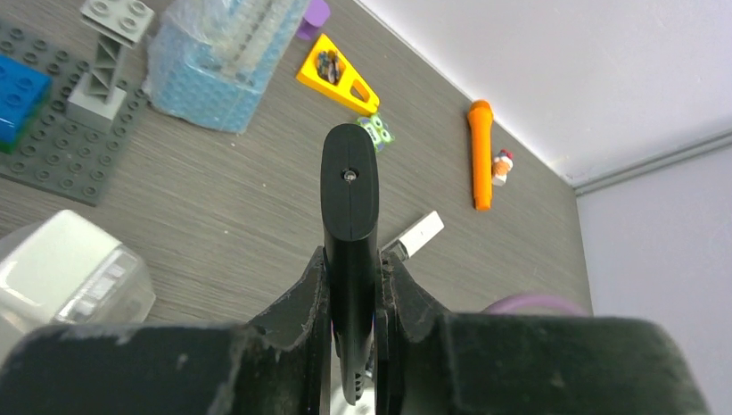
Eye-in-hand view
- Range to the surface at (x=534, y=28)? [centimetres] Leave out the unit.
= 70.9
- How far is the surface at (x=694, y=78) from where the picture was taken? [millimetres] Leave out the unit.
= 748
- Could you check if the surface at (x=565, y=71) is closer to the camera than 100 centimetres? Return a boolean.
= True
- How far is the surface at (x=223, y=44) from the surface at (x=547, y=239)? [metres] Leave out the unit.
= 0.763
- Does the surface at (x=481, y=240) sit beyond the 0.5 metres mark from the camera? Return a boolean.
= True
